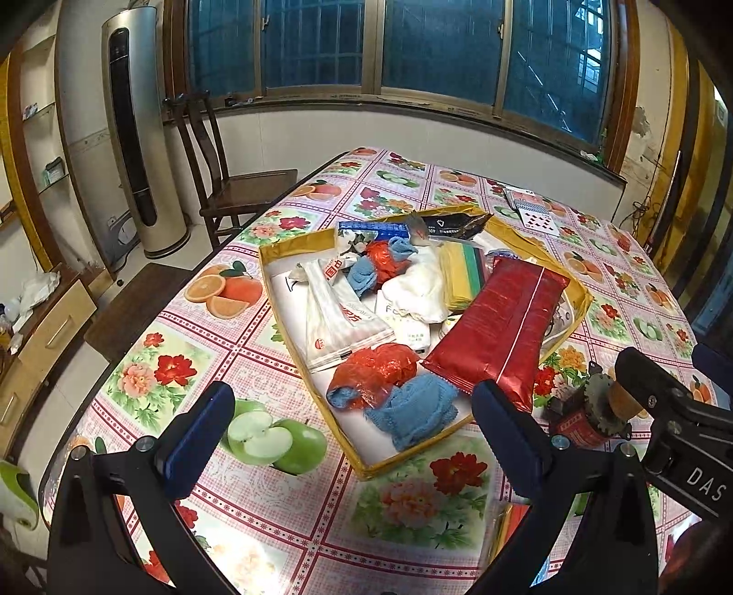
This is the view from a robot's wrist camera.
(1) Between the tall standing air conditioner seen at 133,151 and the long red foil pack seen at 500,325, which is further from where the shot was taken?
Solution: tall standing air conditioner
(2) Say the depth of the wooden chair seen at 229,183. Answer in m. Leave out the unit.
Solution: 1.21
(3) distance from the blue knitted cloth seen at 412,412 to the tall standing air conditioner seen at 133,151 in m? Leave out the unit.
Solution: 1.81
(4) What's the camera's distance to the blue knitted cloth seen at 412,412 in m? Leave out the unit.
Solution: 0.15
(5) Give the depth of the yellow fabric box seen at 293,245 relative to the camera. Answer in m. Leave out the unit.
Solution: 0.28
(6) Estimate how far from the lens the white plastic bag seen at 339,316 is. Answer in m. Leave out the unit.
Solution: 0.21
